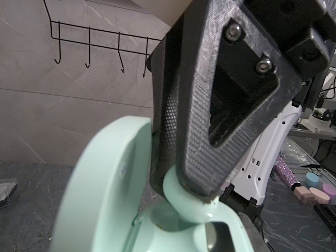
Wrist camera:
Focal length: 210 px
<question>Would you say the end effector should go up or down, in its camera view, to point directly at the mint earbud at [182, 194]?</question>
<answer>up</answer>
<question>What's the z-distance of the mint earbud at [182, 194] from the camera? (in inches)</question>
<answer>2.8</answer>
